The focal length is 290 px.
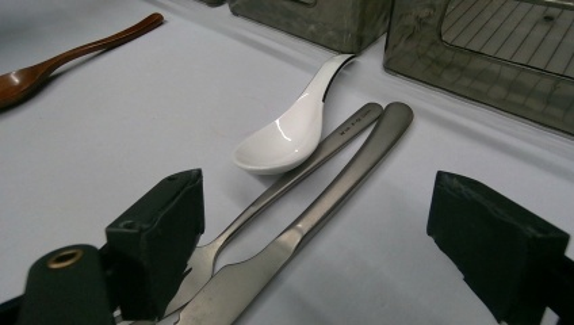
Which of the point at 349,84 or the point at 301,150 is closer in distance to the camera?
the point at 301,150

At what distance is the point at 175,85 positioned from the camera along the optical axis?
0.223 m

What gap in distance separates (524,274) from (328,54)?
199mm

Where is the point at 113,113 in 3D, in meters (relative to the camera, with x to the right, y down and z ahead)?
(-0.125, -0.036, 0.210)

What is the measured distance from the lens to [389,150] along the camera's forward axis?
16.1 cm

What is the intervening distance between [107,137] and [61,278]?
16.3 cm

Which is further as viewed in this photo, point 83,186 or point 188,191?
point 83,186

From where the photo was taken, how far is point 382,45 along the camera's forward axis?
9.03 inches

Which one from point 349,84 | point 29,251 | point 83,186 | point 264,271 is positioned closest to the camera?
point 264,271

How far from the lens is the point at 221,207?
151mm

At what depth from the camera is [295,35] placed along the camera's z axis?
246 mm

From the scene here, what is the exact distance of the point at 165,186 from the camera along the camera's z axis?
3.19 inches

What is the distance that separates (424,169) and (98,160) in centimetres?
19.2

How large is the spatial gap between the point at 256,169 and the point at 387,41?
0.126m

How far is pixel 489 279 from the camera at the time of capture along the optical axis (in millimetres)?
71

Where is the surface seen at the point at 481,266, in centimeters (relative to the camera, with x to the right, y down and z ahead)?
(4.9, 2.6, 7.3)

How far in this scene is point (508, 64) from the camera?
15.5 centimetres

